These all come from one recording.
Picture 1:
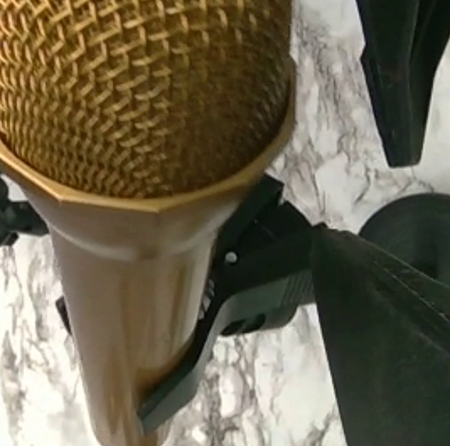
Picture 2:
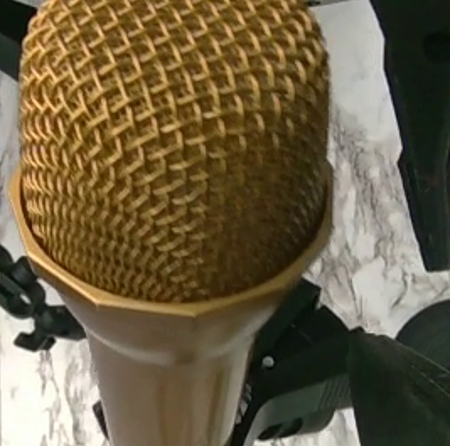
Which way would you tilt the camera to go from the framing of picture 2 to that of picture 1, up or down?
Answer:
down
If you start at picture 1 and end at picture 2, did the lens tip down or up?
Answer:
up
